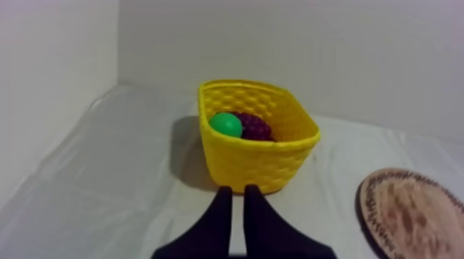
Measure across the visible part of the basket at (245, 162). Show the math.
Physical size ≈ 17.9 cm
Opposite edges: (201, 136), (320, 136)
Size in pixels = 320 − 201 = 119 px
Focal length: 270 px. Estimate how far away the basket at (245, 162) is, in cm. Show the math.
Distance = focal length × physical size / size in pixels = 270 × 17.9 / 119 = 40.6 cm
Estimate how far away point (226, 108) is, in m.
0.569
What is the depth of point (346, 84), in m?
0.694
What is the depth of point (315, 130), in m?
0.417
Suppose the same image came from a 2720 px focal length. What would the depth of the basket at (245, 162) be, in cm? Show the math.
Distance = focal length × physical size / size in pixels = 2720 × 17.9 / 119 = 409.1 cm
